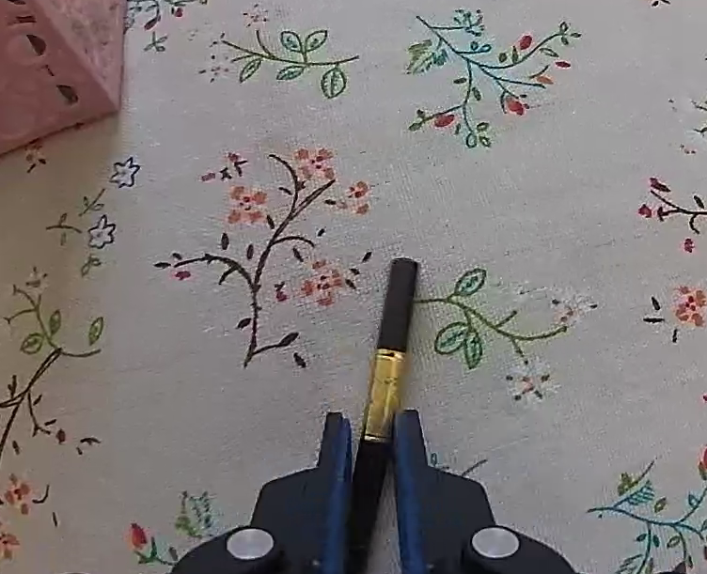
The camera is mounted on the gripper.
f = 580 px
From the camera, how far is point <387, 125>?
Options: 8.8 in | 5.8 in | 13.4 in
5.8 in
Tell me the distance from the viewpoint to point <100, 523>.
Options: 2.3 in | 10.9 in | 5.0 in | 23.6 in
5.0 in
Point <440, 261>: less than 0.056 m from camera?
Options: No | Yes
No
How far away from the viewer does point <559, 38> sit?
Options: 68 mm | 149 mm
149 mm
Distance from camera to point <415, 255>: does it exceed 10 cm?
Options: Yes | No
Yes
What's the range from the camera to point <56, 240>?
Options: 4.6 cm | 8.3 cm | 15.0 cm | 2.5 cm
15.0 cm
